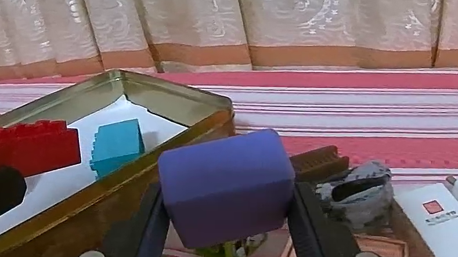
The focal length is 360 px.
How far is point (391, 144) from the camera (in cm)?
30.4
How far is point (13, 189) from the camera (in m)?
0.131
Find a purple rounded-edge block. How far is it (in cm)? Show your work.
Pixel: (230, 188)
Opposite edges: (164, 203), (294, 174)
Size in pixels = sqrt((294 - 164)^2 + (203 - 174)^2) = 133 px
Real size ≈ 3.8 cm
Depth = focal length * real size / size in pixels = 360 * 3.8 / 133 = 10.3 cm
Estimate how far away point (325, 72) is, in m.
0.481
